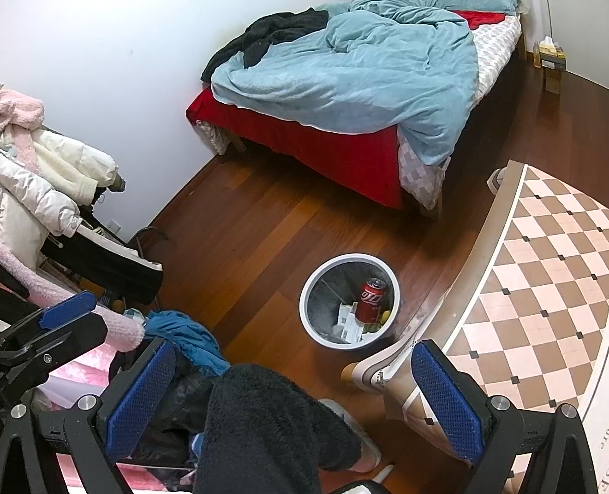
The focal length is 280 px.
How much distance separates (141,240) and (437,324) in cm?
180.0

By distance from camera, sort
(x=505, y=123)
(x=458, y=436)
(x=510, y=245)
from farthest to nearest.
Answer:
(x=505, y=123)
(x=510, y=245)
(x=458, y=436)

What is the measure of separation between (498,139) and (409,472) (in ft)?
4.689

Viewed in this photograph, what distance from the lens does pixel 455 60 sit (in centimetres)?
67.0

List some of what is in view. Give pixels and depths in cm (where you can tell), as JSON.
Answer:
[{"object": "checkered cloth", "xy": [561, 288]}, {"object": "round white trash bin", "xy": [307, 316], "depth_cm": 69.1}, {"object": "dark fuzzy trouser leg", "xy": [262, 444], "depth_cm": 33.6}, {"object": "red soda can", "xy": [371, 301], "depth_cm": 69.8}]

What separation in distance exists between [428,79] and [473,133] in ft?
2.504

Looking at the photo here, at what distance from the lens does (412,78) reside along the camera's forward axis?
2.050ft

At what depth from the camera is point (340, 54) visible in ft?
3.137

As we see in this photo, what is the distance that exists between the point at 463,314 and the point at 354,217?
799 mm

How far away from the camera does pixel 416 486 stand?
1.736 feet

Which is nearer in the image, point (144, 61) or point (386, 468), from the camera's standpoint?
point (386, 468)

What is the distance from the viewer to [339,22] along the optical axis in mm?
979

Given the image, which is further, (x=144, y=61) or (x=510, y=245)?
(x=144, y=61)

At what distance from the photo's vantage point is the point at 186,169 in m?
1.759

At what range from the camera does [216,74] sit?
134.7cm

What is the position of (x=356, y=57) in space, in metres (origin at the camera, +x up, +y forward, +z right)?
(0.635, 0.791, 0.180)

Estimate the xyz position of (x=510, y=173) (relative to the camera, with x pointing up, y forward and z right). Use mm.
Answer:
(166, 487, 450)

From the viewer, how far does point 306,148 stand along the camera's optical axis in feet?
3.679
